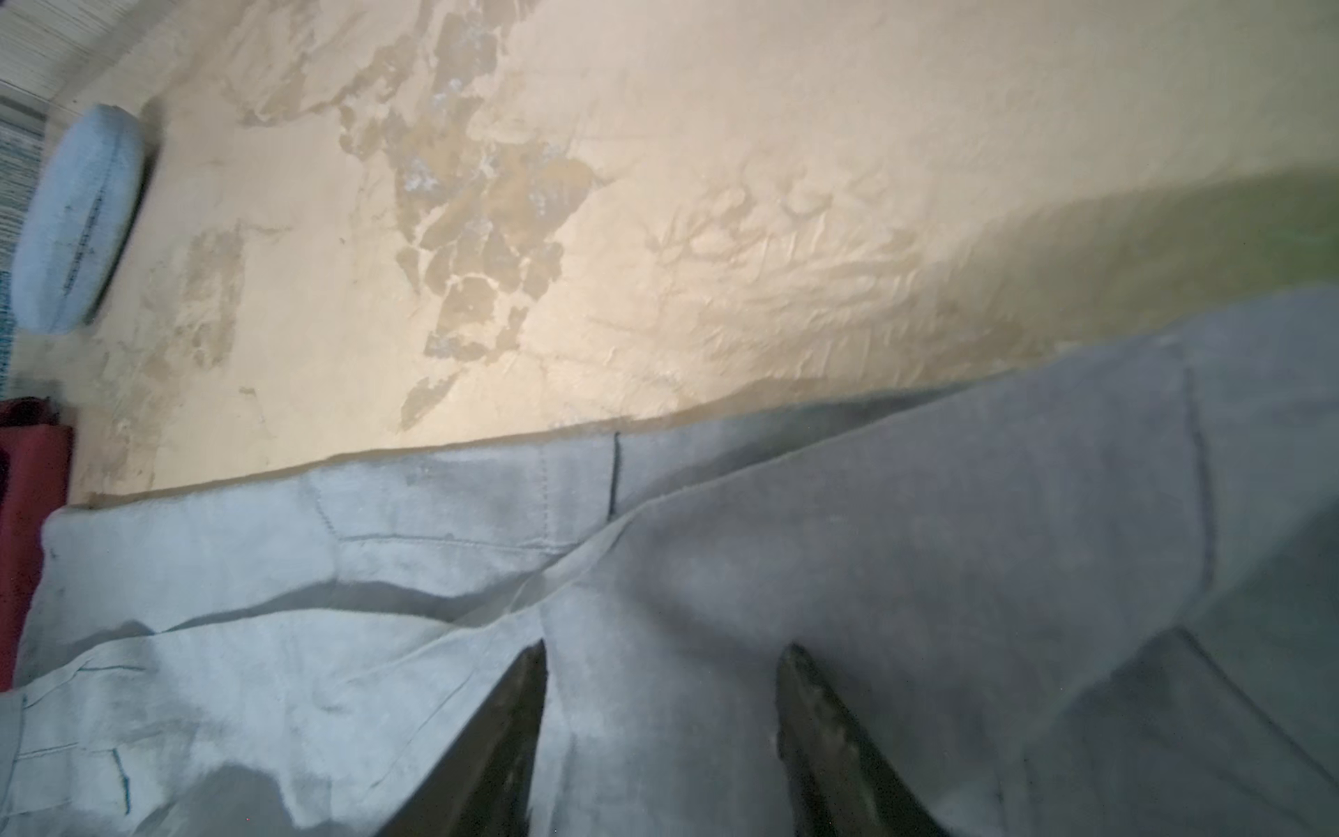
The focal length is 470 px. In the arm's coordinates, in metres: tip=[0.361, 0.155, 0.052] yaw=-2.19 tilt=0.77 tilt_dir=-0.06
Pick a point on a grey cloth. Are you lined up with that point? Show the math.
Grey cloth: pixel (244, 608)
Spot straight below the gripper: (698, 650)
Gap right in the image ≈ -0.216 m
Gap up in the image ≈ -0.010 m (as if seen from straight overhead; perspective puts the point's pixel above the landing spot)
Image right, in the arm's axes = (cos(yaw), sin(yaw)) = (cos(-2.19), sin(-2.19)) = (-0.580, -0.814)
Image up, in the arm's axes = (-sin(yaw), cos(yaw)) = (0.814, -0.580)
Move = gap right × image right + gap up × image up = -0.216 × (-0.580, -0.814) + (-0.010) × (0.814, -0.580) = (0.117, 0.182) m
Goal = tip + move = (0.361, 0.155) + (0.117, 0.182) = (0.478, 0.337) m
Length of the move = √(0.117² + 0.182²) = 0.216 m
Lined up (within 0.02 m)? 0.216 ≥ 0.02, so no
